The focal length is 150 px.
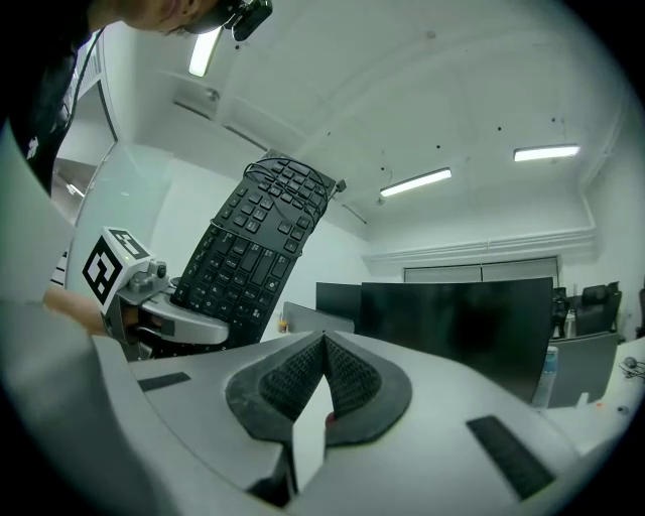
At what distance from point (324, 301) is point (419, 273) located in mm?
3103

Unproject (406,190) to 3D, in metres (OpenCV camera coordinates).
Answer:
(1.818, -1.437, 2.965)

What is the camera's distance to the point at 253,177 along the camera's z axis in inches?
7.86

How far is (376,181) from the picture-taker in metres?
2.97

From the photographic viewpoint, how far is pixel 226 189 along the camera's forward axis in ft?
6.14

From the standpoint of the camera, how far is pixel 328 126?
72.06 inches

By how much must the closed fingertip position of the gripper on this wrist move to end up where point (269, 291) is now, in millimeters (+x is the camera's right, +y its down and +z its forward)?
(-60, -9, 73)

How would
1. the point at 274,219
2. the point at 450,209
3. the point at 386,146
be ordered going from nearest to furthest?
the point at 274,219
the point at 386,146
the point at 450,209

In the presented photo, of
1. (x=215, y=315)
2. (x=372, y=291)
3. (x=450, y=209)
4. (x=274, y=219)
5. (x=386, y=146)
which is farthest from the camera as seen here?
(x=450, y=209)

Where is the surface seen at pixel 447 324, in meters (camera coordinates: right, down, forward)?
(0.346, 0.190, 0.336)

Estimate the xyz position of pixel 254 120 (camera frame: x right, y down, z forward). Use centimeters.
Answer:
(-116.2, -227.3, 191.0)

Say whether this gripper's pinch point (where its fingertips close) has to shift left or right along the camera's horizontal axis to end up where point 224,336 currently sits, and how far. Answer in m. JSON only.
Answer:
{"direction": "left", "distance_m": 0.105}

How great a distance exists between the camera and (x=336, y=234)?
3.30 metres

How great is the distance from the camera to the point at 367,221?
167.48 inches

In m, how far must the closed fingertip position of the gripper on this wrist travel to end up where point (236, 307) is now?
0.11

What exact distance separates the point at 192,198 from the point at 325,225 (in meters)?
2.34

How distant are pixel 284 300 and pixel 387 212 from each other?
11.002ft

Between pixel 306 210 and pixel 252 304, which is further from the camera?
pixel 306 210

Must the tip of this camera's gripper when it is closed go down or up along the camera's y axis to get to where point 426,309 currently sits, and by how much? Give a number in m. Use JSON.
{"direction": "down", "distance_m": 0.109}

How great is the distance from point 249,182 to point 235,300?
16.4 centimetres

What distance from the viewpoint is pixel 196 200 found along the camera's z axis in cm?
157.4

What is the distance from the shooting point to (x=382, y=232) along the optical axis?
385.5 centimetres

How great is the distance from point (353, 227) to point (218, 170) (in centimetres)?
309.6

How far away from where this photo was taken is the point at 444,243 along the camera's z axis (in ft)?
8.78

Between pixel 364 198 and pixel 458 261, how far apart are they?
8.338ft

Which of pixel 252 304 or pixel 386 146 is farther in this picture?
pixel 386 146

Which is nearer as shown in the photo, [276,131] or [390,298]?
[390,298]
